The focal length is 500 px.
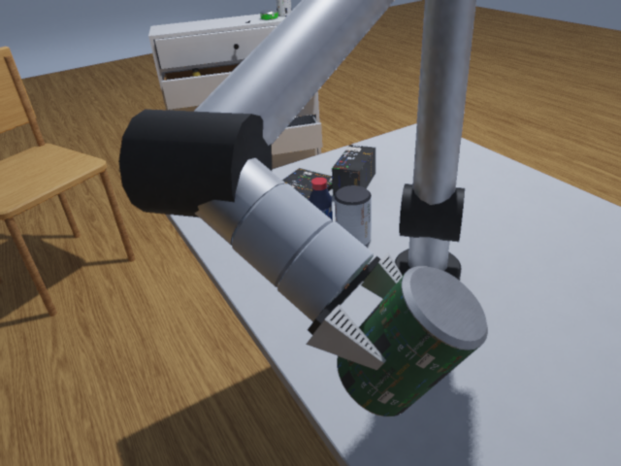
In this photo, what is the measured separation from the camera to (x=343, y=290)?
0.398 meters

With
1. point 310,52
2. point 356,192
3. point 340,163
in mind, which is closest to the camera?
point 310,52

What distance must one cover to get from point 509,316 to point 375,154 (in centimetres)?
55.6

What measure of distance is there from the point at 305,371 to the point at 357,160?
1.913 feet

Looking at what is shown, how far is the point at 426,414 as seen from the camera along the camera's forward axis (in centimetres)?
70.1

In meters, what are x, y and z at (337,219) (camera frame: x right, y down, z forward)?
(0.054, -0.026, 1.014)

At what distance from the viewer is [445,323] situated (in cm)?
34.8

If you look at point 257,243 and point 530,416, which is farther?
point 530,416

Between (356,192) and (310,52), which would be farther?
(356,192)

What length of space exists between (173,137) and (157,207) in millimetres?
64

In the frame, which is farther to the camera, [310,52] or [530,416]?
[530,416]

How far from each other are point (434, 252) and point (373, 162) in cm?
44.2

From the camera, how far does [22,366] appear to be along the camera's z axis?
1.693m

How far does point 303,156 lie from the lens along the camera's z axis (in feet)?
9.019

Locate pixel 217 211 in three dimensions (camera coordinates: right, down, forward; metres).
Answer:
(-0.074, -0.017, 0.403)

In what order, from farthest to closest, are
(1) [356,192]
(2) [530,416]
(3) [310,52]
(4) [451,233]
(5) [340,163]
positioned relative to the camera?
(5) [340,163], (1) [356,192], (4) [451,233], (2) [530,416], (3) [310,52]

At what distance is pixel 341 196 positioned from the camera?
0.992 meters

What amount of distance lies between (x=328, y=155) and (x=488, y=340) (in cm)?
74.8

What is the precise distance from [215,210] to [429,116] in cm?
46.5

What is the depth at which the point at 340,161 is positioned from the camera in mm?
1200

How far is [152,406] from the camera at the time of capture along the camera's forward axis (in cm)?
152.5

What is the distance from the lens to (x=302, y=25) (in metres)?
0.473

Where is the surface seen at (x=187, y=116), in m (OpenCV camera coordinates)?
(-0.101, -0.095, 0.415)
